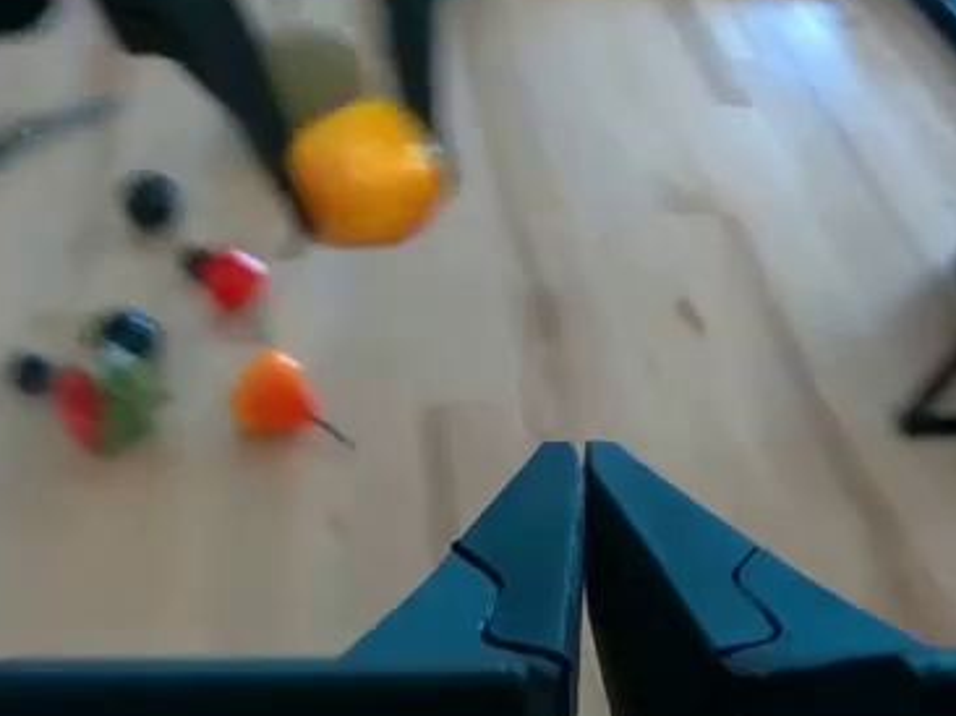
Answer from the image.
Input: Suppose a depth sensor read the red cherry at (236, 273) as exactly as far away as the orange-yellow fruit at (369, 176), and the reading for the orange-yellow fruit at (369, 176) was accurate. Was the reading for the red cherry at (236, 273) too low or too high?
Output: Too low.
Input: Pushing the red cherry at (236, 273) rightward: does that bring it nearer the image centre?
Output: Yes.
Input: Suppose a person claims the orange-yellow fruit at (369, 176) is closer to the lens than the red cherry at (236, 273). Is that person wrong or right?
Output: Right.
